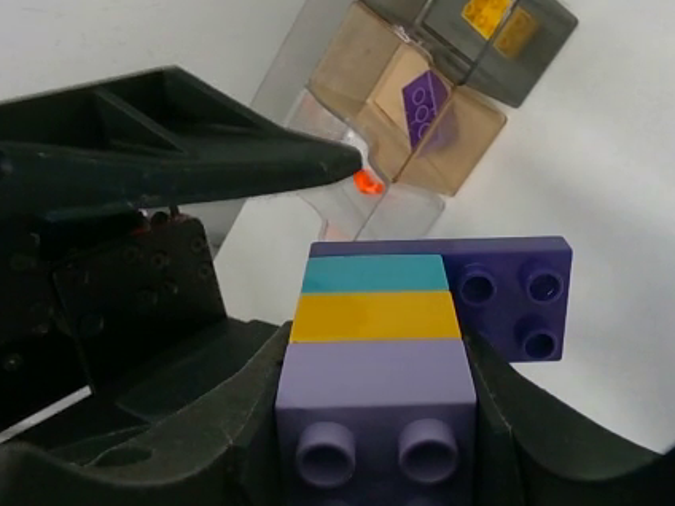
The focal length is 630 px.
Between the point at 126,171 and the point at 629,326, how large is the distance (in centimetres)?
30.5

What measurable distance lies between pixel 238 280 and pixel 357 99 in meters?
0.25

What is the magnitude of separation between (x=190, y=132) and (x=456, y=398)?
11.5 cm

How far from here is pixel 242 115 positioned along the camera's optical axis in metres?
0.18

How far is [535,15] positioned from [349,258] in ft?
1.03

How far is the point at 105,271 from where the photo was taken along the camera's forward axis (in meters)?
0.19

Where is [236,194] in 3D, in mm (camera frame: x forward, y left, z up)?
(148, 23, 14)

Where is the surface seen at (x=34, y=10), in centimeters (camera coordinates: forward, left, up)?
(59.3, 28.0, 22.5)

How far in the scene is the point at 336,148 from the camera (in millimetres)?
148

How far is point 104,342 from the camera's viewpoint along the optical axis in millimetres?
195

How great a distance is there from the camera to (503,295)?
0.474ft

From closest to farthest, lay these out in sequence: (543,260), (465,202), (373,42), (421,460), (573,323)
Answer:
1. (421,460)
2. (543,260)
3. (573,323)
4. (465,202)
5. (373,42)

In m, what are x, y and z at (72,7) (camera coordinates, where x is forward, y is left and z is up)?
(0.603, 0.250, 0.233)

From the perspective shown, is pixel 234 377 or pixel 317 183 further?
pixel 317 183

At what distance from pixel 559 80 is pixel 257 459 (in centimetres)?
39.6

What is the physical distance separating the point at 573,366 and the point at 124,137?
0.990 ft

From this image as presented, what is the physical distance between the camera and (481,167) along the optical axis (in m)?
0.46

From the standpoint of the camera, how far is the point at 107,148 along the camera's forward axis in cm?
18.0

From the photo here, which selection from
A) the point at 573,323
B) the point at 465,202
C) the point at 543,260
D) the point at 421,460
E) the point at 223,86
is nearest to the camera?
the point at 421,460

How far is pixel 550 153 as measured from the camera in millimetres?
412

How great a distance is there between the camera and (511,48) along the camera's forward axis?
0.40 meters

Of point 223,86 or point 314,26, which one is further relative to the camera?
point 223,86

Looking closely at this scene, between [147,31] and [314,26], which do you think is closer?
[314,26]
